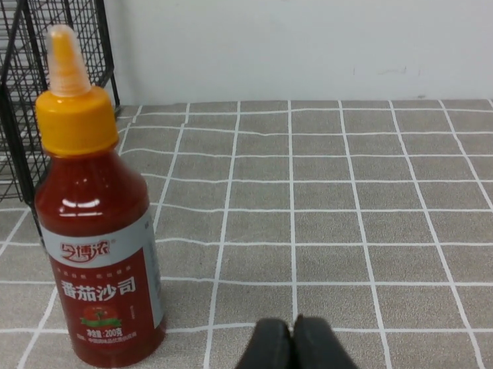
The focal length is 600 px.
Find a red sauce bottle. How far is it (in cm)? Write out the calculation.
Location: (92, 204)
Opposite edges: (35, 209), (145, 182)
Apparent size = √((145 - 35)² + (209 - 182)²) = 113 px
True size ≈ 5.1 cm
Distance from the camera = focal length · true size / apparent size = 600 · 5.1 / 113 = 27.1 cm
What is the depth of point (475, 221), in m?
0.44
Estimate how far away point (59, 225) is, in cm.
27.4
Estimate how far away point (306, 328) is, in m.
0.11
